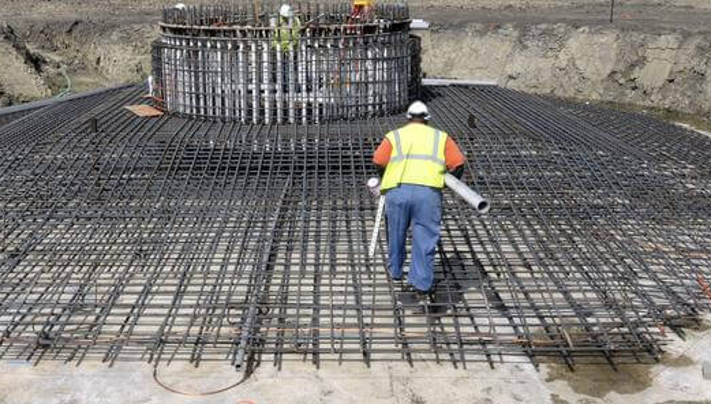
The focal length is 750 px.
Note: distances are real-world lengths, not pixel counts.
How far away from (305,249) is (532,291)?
5.88 ft

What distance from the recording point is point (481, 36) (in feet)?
57.6

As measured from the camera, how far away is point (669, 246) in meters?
6.73

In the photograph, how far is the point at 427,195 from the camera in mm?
5295

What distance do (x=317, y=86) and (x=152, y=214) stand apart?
106 inches

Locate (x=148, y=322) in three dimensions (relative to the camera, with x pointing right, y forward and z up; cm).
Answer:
(-147, 523, -85)

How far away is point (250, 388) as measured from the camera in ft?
15.0

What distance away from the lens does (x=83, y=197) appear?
6.96m

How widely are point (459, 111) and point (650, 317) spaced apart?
457 cm

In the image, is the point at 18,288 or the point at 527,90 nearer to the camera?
the point at 18,288

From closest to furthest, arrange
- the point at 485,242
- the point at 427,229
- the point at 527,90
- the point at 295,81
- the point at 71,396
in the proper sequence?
the point at 71,396 < the point at 427,229 < the point at 485,242 < the point at 295,81 < the point at 527,90

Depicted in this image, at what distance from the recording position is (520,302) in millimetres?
5648

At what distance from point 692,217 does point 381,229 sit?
9.72ft

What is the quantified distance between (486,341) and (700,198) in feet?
12.5

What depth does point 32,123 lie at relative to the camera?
8963 mm

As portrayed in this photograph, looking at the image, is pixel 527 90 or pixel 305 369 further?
pixel 527 90

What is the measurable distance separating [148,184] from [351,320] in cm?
275

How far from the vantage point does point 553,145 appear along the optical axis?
8116 mm

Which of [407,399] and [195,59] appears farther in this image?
[195,59]

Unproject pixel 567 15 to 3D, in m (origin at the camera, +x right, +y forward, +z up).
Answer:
(5.78, 21.02, 5.12)

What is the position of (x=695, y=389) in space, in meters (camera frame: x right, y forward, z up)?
(2.06, 4.79, -1.14)

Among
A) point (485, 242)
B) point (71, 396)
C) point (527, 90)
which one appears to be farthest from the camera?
point (527, 90)

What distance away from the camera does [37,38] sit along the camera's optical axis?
63.1 ft
